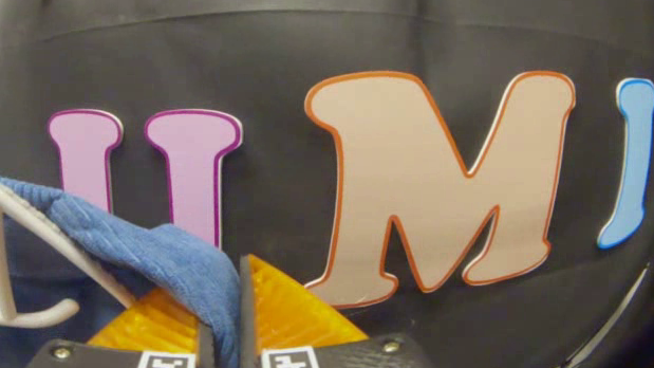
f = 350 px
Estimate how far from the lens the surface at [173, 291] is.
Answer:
Approximately 103 millimeters.
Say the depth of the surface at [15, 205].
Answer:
Approximately 81 millimeters.
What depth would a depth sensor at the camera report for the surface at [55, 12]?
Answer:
Approximately 327 millimeters.
